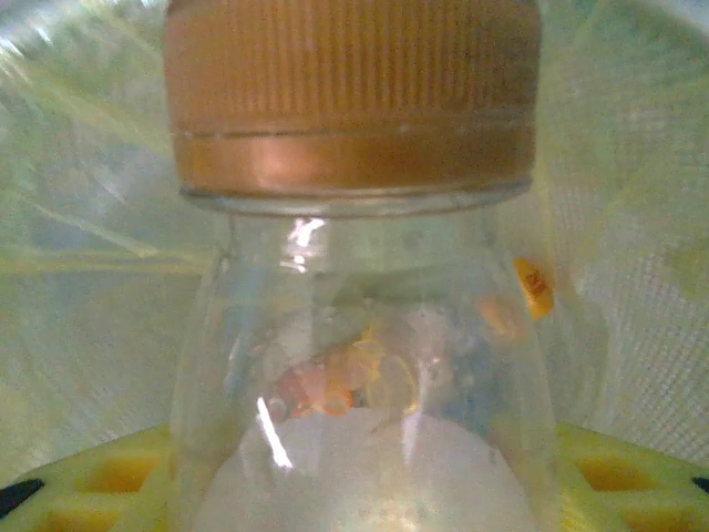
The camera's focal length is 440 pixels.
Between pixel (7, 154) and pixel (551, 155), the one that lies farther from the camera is pixel (551, 155).
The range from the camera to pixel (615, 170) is twelve centimetres.
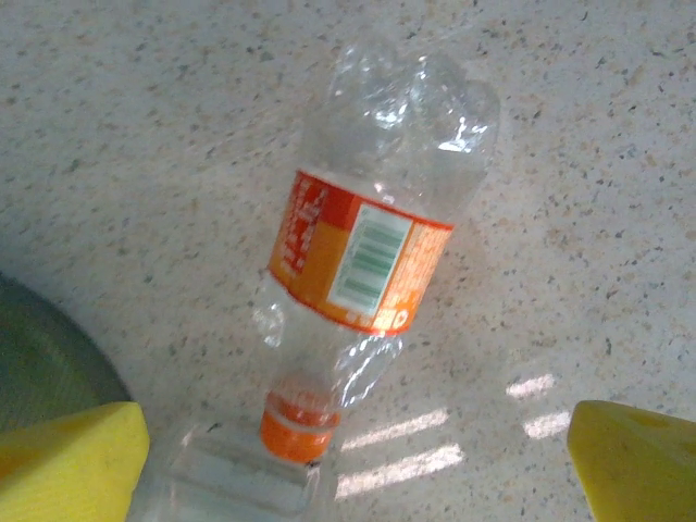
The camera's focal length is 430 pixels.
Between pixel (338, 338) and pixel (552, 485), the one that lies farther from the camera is pixel (552, 485).
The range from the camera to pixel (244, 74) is eighteen centimetres.
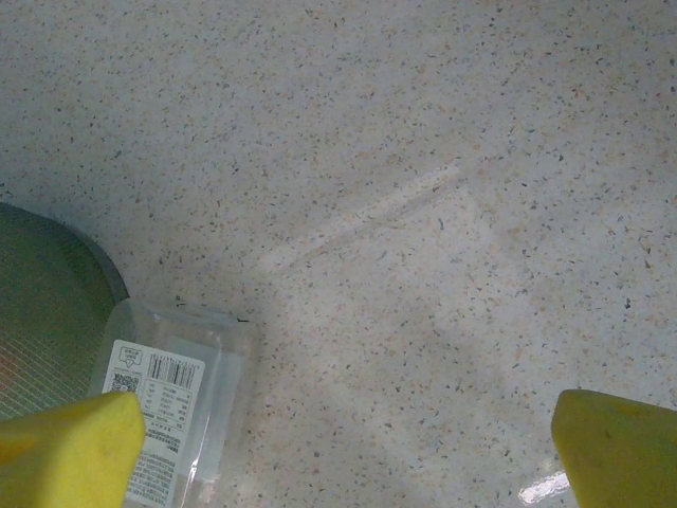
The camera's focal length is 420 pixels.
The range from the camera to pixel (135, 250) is thirty-one centimetres.
